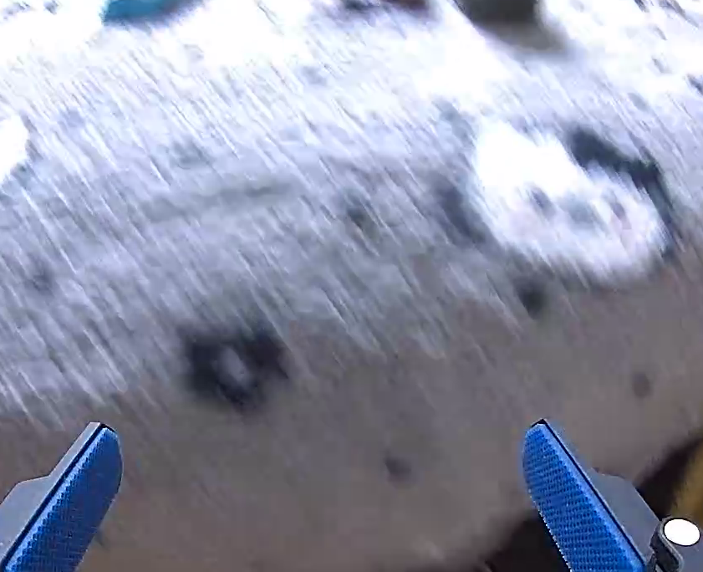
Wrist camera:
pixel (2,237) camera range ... 14.7 cm
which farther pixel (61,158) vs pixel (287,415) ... Pixel (61,158)
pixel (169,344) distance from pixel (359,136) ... 9.7 cm
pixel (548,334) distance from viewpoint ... 16.0 cm
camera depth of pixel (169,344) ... 13.8 cm
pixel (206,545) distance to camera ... 15.5 cm
